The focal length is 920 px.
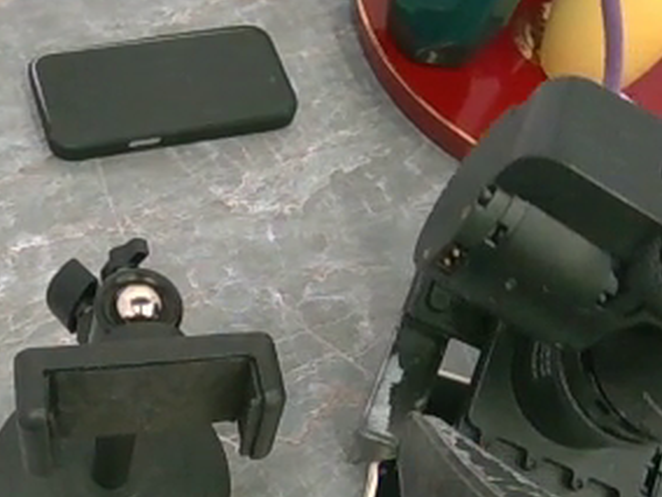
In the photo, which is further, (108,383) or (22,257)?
(22,257)

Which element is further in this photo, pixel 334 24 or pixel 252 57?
pixel 334 24

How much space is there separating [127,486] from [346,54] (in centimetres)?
32.8

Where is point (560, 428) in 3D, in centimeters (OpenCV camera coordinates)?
(8.3, 6.6, 34.2)

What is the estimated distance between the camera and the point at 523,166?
251 millimetres

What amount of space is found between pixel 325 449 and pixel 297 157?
7.21 inches

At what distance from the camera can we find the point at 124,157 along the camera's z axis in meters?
0.518

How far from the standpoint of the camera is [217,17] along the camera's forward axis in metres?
0.598

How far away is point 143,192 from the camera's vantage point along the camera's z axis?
0.508m

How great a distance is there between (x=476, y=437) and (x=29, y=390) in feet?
0.609

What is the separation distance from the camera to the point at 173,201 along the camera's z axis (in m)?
0.510

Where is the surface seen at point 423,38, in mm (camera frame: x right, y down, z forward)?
(55, -129, 592)

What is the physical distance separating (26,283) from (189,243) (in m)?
0.091

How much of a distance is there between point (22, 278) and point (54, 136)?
0.088 meters

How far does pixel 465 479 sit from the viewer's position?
11.3 cm

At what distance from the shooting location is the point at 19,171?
495 millimetres

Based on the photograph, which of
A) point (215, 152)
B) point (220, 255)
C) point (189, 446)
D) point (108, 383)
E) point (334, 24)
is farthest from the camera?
point (334, 24)

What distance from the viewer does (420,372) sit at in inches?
14.84

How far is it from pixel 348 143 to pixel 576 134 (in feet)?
1.045

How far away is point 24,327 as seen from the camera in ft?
1.456

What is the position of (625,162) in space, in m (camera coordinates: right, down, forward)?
(0.076, -0.022, 0.254)

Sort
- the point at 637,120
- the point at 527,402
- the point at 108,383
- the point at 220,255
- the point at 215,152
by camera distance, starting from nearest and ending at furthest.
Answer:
the point at 108,383, the point at 637,120, the point at 527,402, the point at 220,255, the point at 215,152

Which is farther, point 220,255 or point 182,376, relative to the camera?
point 220,255
